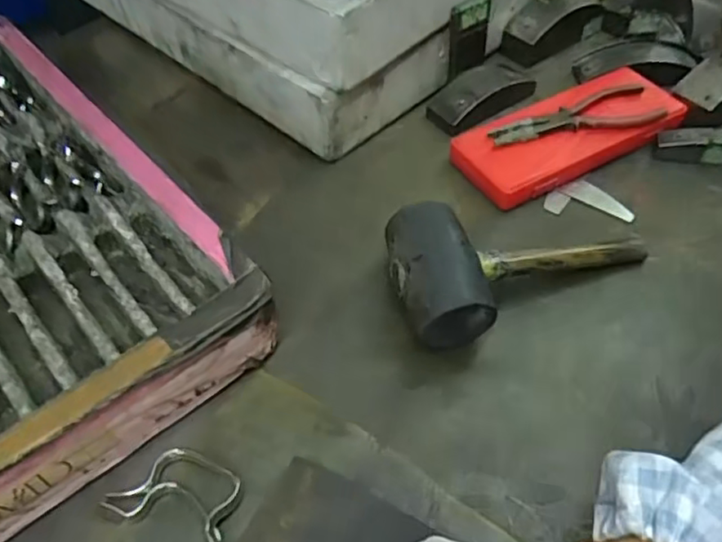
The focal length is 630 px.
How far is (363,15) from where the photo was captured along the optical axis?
566 millimetres

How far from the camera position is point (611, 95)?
0.70 metres

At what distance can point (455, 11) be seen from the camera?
655 mm

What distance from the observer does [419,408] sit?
19.30 inches

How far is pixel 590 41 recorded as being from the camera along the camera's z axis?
0.83 metres

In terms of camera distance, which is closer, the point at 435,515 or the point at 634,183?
the point at 435,515

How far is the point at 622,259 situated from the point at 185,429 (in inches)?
15.96

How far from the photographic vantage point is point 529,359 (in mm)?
521

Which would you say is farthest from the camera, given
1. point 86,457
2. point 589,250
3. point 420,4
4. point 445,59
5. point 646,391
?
point 445,59

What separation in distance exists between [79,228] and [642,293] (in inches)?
19.79

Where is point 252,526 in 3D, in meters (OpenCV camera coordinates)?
(-0.074, 0.176, 0.430)

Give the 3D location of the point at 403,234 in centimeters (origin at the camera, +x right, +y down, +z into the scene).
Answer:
(3.6, -3.1, 53.3)

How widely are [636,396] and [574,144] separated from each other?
28.0 centimetres

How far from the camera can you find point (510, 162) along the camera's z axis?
0.64 meters

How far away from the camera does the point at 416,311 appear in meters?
0.50

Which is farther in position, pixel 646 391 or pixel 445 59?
pixel 445 59

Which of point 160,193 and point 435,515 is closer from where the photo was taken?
point 435,515

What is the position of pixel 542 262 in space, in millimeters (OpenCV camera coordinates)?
(160, -8, 551)

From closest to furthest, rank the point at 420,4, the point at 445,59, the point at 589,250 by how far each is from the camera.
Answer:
the point at 589,250 → the point at 420,4 → the point at 445,59

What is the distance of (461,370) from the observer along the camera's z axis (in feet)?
1.69

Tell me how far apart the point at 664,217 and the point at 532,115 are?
6.67 inches

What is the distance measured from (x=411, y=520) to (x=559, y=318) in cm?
22.4

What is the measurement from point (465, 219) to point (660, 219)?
19.3cm
